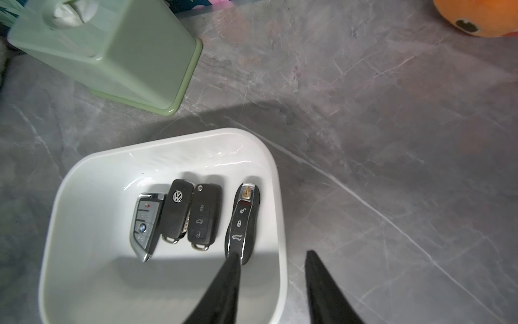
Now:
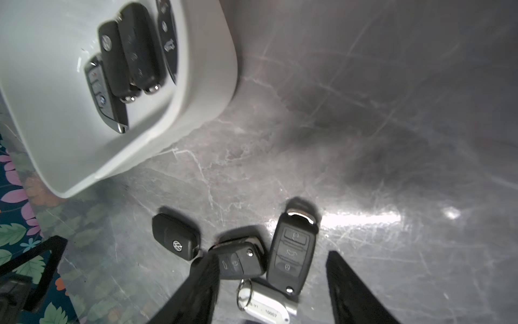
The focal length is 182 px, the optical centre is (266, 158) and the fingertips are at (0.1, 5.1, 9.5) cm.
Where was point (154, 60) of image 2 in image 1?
[214, 228]
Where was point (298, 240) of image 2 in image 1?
out of view
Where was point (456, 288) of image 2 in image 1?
out of view
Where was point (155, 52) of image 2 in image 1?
[216, 223]
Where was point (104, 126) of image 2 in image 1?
[126, 245]
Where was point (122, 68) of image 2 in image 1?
[181, 220]
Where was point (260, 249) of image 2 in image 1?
out of view
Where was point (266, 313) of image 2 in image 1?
out of view
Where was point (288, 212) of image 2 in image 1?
out of view
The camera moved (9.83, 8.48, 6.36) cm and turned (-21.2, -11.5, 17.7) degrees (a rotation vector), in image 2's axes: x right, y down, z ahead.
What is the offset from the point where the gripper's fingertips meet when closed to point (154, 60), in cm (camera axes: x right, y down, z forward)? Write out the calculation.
In image 1: (214, 228)
Lens distortion: small
Corrected for the turn = (214, 228) rotated by (21.2, 11.5, -17.7) degrees = (265, 163)
Shift in x = 265 - 154 = 111 px
Pixels from centre = 265 - 266 = -1 px
Depth = (focal length * move right - pixels from centre * move ahead) / shift = (182 * 9.83 - (-1) * 6.36) / 111 = (1789.06 - (-6.36)) / 111 = 1795.42 / 111 = 16.2 cm
Right of the camera ~ -10.1 cm
Down from the camera ~ -8.1 cm
From the fingertips = (right, down, depth) - fingertips = (-10.1, -8.1, 16.2) - (0.1, 5.1, 9.5) = (-10.2, -13.2, 6.7) cm
Is that point where the fingertips would close? no
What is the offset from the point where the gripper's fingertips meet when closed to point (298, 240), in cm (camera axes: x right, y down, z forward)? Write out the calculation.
In image 1: out of view, so can't triangulate
Depth ~ 13.9 cm
Right of the camera ~ 2.5 cm
Down from the camera ~ 5.9 cm
From the fingertips = (right, down, depth) - fingertips = (2.5, 5.9, 13.9) - (0.1, 5.1, 9.5) = (2.4, 0.8, 4.4) cm
Is that point where the fingertips would close? no
